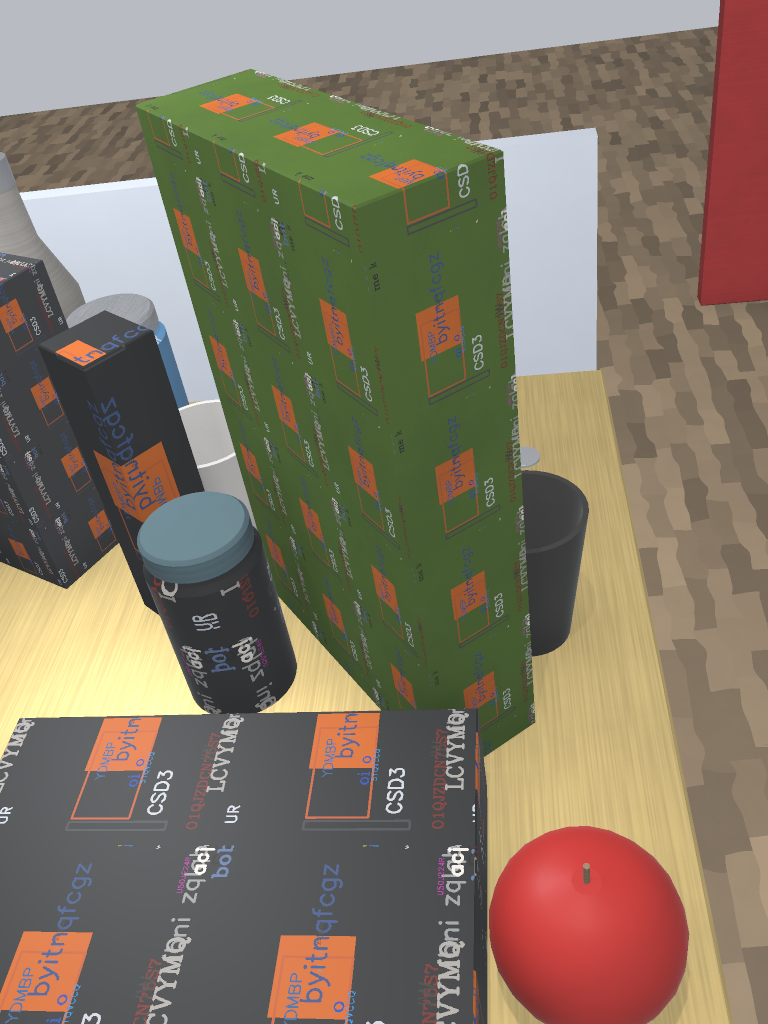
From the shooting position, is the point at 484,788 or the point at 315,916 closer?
the point at 315,916

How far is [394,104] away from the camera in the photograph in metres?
4.05

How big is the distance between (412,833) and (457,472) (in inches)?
5.72

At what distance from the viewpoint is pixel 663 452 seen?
77.99 inches

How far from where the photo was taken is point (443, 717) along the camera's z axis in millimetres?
424

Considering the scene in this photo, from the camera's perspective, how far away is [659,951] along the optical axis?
0.34 meters

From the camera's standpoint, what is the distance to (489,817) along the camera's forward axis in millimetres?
454

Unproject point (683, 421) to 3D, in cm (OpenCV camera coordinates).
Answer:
(64.3, -19.4, 205.4)

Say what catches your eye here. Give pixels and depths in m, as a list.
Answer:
- jar [218,602]: 0.462 m

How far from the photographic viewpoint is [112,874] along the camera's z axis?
1.267 feet

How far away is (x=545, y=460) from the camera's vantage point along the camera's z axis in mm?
661

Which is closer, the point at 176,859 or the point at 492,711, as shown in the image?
the point at 176,859

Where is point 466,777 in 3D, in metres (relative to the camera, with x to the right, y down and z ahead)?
(0.034, 0.111, 0.399)

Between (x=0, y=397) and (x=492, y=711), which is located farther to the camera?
(x=0, y=397)

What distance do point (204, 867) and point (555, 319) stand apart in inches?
24.95

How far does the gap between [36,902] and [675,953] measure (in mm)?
246

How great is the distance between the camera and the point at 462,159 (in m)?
0.30

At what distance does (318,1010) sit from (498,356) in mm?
240
